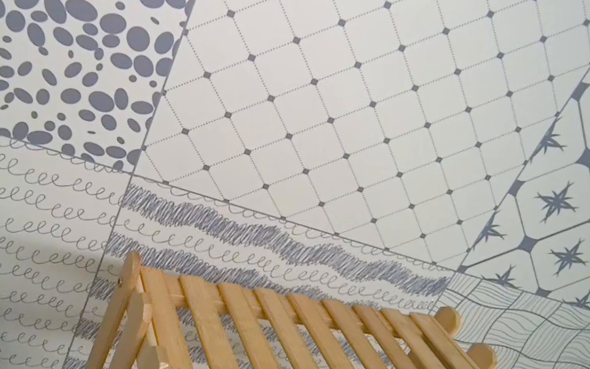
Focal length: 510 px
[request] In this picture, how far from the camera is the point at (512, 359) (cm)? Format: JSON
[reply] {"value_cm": 79.5}
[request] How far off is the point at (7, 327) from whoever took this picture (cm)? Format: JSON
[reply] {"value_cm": 51.0}
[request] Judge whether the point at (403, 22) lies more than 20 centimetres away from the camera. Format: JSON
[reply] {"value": true}
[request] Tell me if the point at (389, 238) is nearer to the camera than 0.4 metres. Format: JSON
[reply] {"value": false}
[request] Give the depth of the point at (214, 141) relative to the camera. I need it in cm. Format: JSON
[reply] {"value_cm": 49.8}
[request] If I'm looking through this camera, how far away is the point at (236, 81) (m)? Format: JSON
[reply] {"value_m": 0.479}
